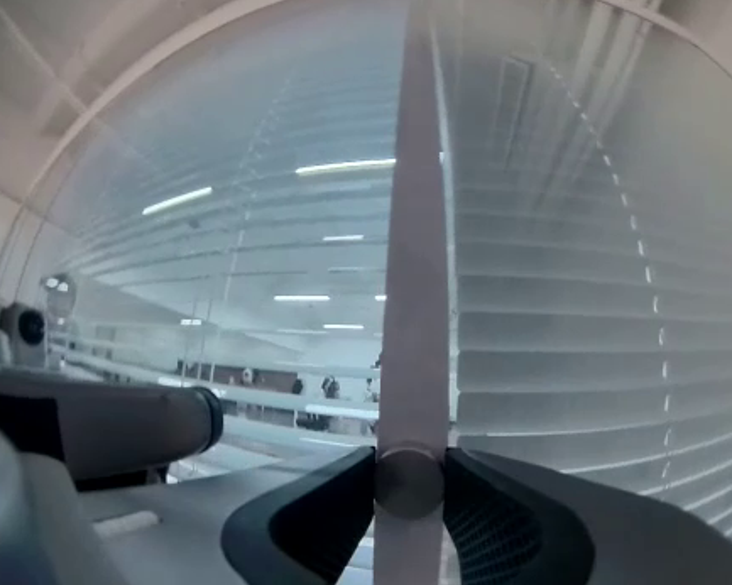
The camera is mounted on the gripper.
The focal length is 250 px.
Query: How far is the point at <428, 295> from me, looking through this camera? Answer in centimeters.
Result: 12.5 cm.
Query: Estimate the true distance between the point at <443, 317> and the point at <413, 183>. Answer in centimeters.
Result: 8.2 cm.
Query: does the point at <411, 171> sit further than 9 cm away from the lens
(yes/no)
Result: Yes.
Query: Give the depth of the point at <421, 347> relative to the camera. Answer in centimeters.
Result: 11.8 cm.
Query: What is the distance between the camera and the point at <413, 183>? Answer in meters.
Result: 0.146 m.
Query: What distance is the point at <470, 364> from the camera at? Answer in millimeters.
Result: 135 mm.
